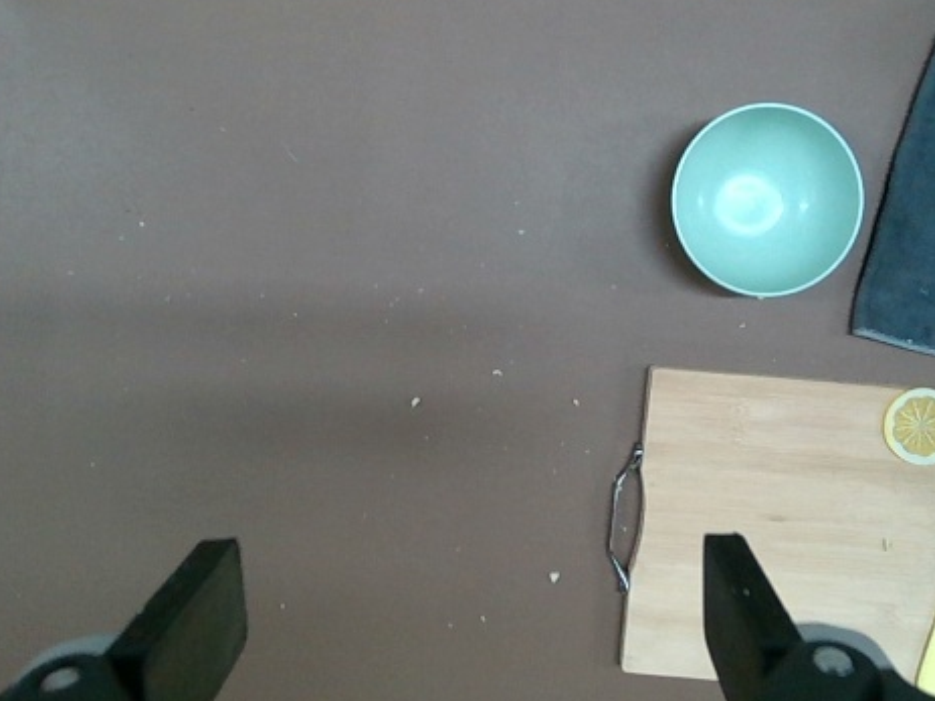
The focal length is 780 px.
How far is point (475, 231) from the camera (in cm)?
58.6
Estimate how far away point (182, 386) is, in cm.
59.1
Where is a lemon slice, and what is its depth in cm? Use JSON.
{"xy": [923, 421], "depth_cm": 57.7}
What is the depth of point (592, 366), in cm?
59.0
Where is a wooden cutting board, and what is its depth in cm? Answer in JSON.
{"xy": [786, 463], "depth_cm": 58.0}
